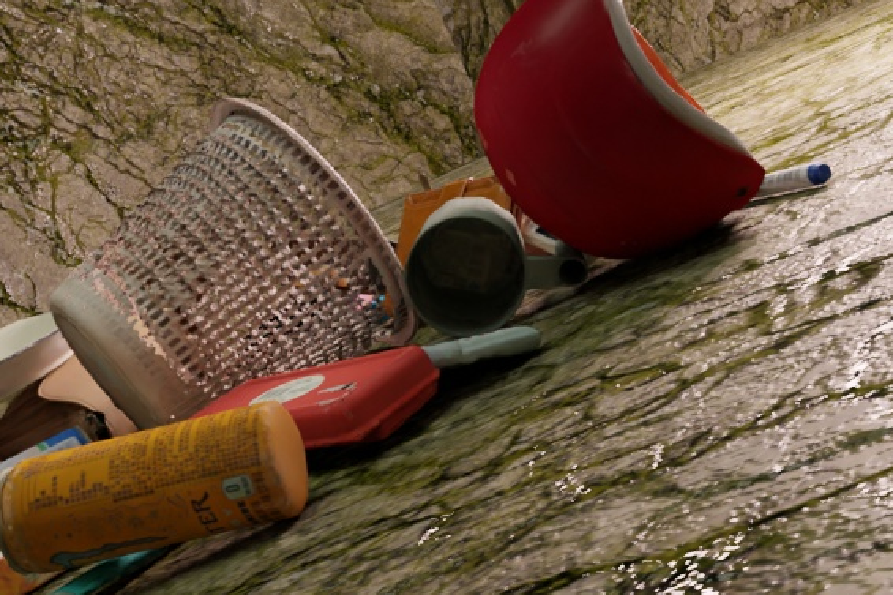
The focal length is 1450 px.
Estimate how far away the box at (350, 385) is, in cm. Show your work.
Endpoints: (196, 416), (541, 338)
True size: about 21.1 cm
Apparent size = sqrt((541 - 196)^2 + (416 - 338)^2) = 354 px
Depth = focal length * true size / apparent size = 1450 * 21.1 / 354 = 86.4 cm
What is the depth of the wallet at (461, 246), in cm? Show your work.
Endpoints: (461, 179), (461, 335)
True size: about 12.3 cm
Apparent size = 335 - 179 = 156 px
Depth = focal length * true size / apparent size = 1450 * 12.3 / 156 = 114.3 cm
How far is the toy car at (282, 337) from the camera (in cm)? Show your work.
Endpoints: (238, 381), (339, 356)
True size: about 8.8 cm
Apparent size = sqrt((339 - 238)^2 + (381 - 356)^2) = 104 px
Depth = focal length * true size / apparent size = 1450 * 8.8 / 104 = 122.7 cm
